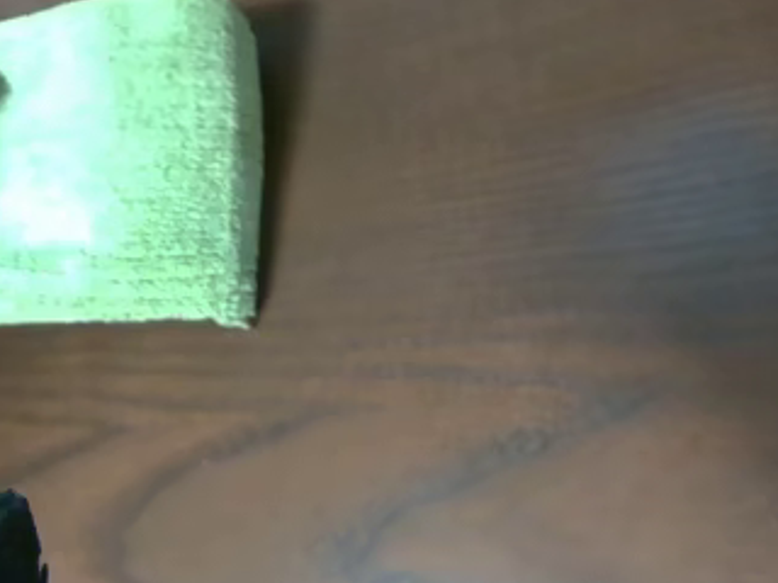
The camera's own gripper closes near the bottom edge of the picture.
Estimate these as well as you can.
From the tips of the fingers, how far is it to the lime-green cloth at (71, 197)?
A. 23.2 cm
B. 13.9 cm
C. 38.7 cm
A.
